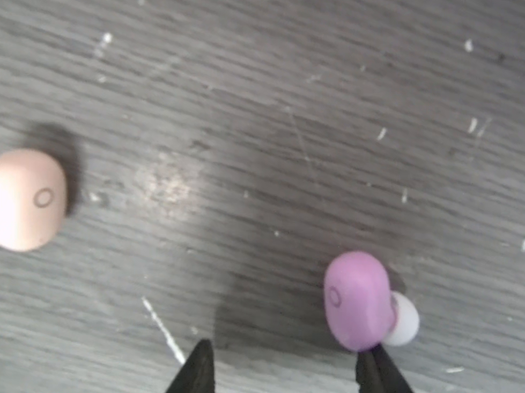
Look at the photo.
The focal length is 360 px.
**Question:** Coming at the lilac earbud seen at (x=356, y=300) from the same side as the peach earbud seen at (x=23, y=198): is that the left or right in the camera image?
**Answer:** left

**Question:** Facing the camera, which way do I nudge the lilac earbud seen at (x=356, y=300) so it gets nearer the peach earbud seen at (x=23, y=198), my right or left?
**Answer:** right

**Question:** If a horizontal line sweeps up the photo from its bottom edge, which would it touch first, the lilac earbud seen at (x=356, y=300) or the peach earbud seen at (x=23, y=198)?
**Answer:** the lilac earbud

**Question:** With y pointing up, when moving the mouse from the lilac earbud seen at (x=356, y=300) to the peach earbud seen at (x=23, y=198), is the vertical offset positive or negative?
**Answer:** positive

